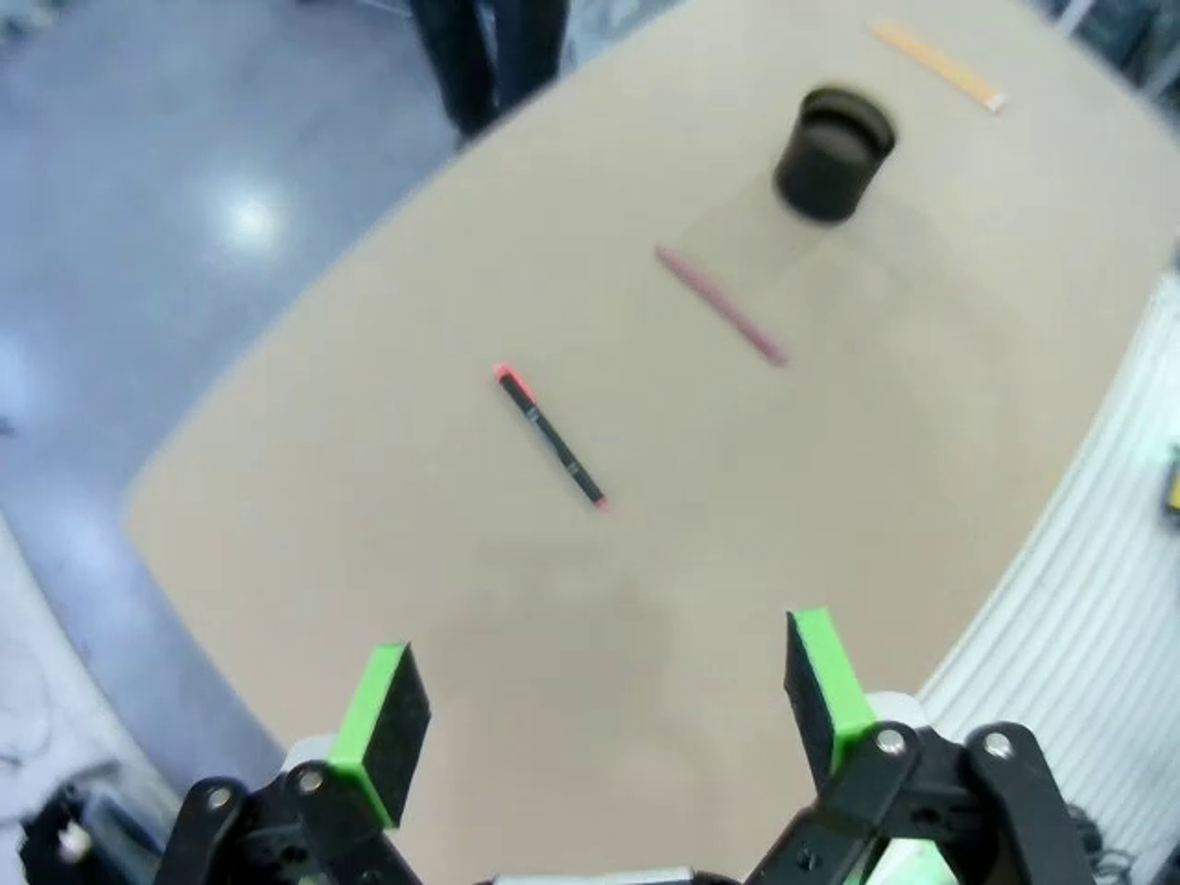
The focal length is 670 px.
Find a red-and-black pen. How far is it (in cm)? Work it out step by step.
Position in the image: (506, 377)
Edge pixels: (497, 364), (605, 507)
Apparent span = sqrt((605 - 497)^2 + (507 - 364)^2) = 179 px
Actual span: about 13.8 cm
Distance from the camera = focal length * actual span / apparent span = 670 * 13.8 / 179 = 51.7 cm
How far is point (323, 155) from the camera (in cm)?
163.1
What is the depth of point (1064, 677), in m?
0.60
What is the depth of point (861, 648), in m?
0.48
